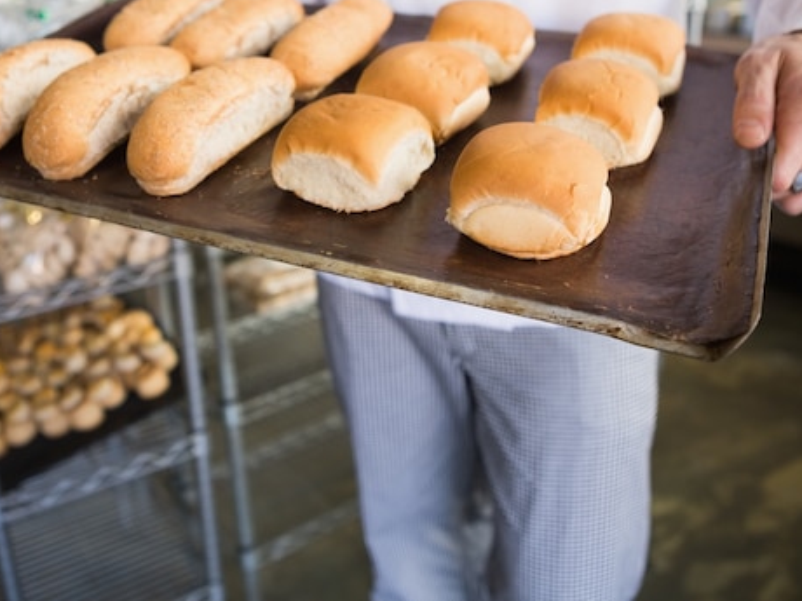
the bread roll @ [96, 108]_width ... 2.4 inches.
depth reading for the bread roll @ [96, 108] ... 31.5 inches.
